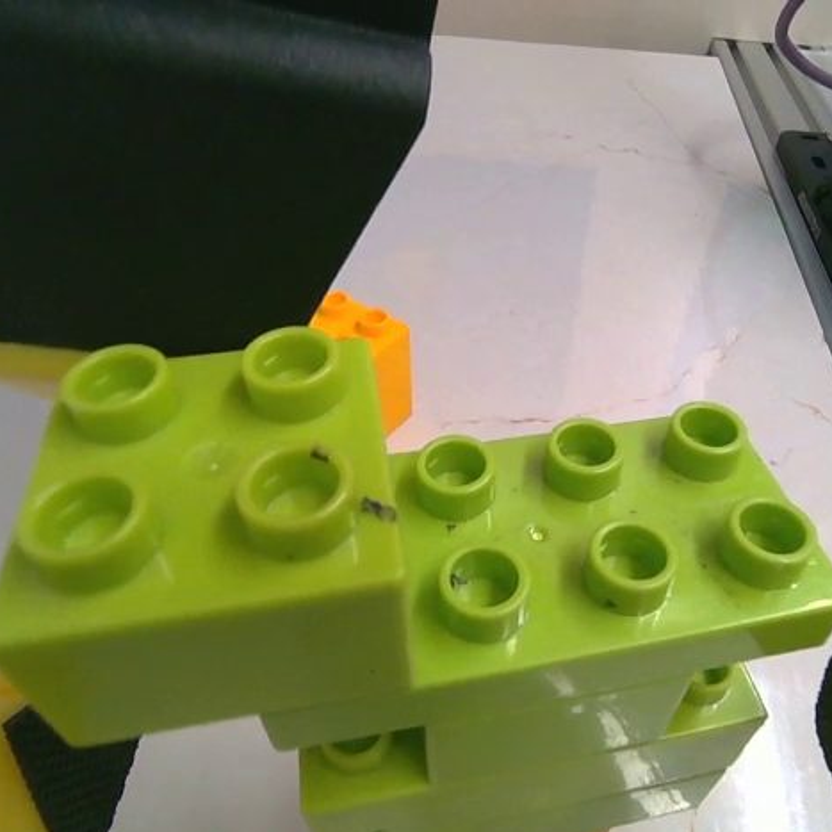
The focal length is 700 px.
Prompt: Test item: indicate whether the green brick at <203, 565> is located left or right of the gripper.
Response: Left.

